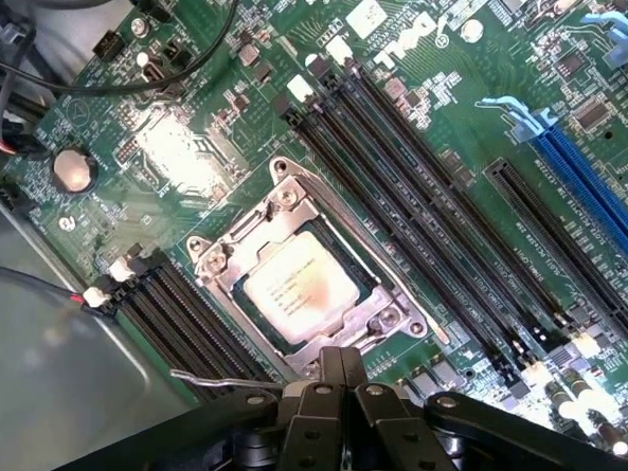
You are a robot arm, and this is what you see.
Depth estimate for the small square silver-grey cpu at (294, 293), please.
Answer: About 18.6 cm
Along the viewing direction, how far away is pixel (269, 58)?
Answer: About 17.9 cm
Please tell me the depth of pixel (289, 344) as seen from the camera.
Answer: About 19.5 cm
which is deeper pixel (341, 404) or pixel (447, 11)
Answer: Pixel (447, 11)
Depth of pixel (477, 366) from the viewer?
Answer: About 18.6 cm
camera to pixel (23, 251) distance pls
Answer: About 20.0 cm
